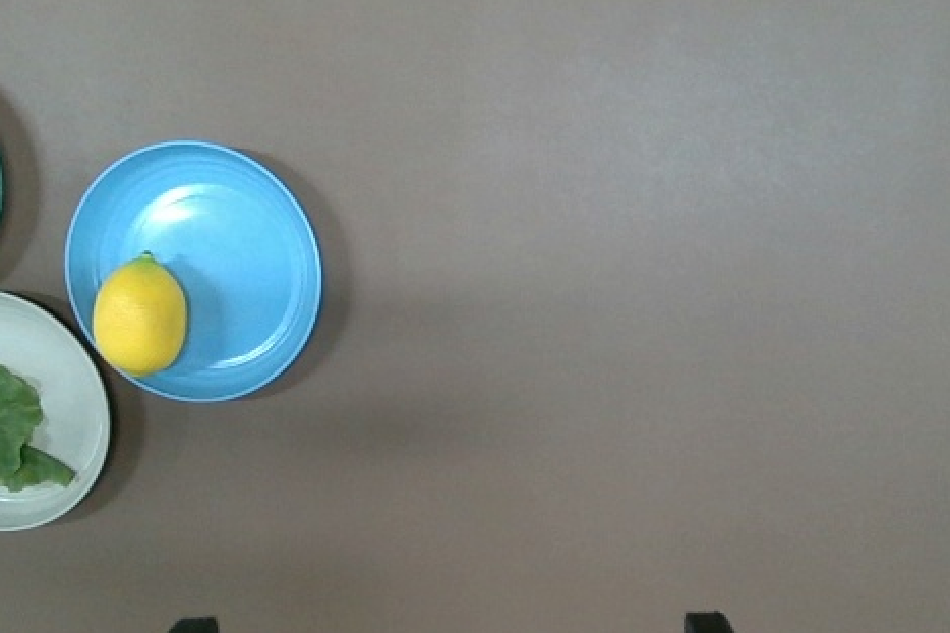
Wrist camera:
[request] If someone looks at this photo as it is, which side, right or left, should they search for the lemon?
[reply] left
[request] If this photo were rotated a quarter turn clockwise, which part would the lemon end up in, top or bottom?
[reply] top
